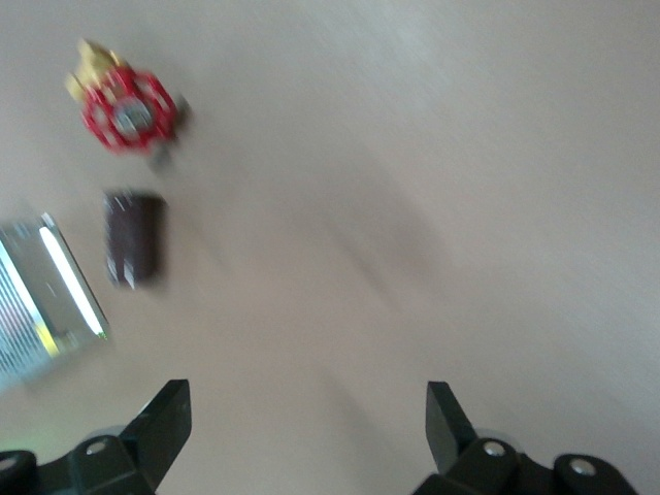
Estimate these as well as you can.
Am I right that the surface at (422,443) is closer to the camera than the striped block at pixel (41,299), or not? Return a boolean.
true
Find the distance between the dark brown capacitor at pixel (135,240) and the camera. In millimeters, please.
263 millimeters
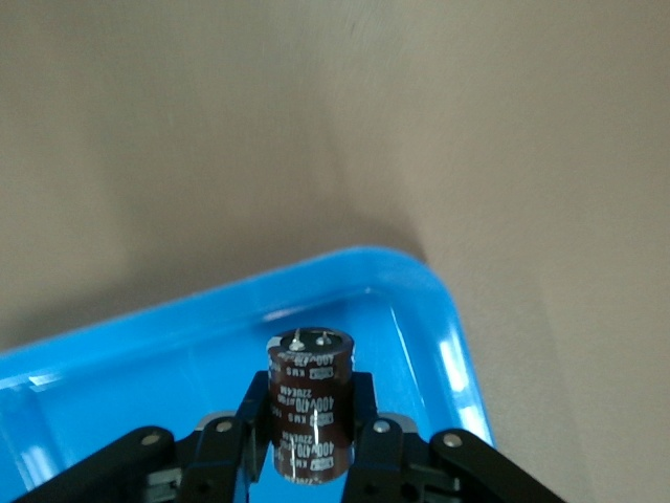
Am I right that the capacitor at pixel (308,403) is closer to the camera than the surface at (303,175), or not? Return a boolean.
true
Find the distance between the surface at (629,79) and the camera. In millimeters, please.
170 millimeters
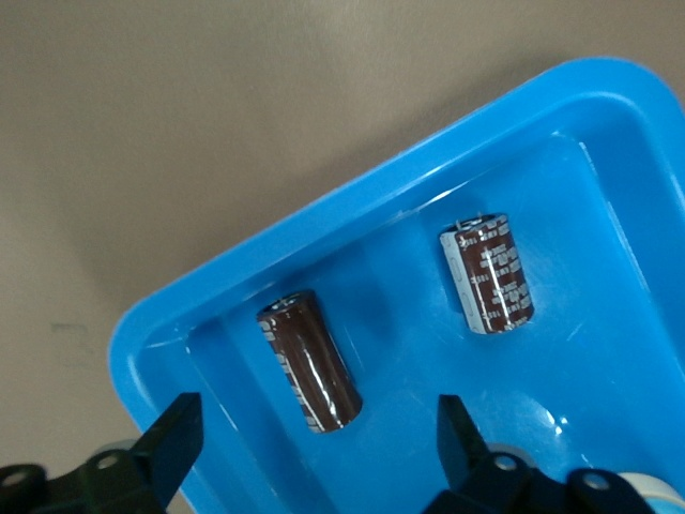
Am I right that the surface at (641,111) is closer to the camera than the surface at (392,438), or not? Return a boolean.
true
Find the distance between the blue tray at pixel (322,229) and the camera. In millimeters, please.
169 millimeters
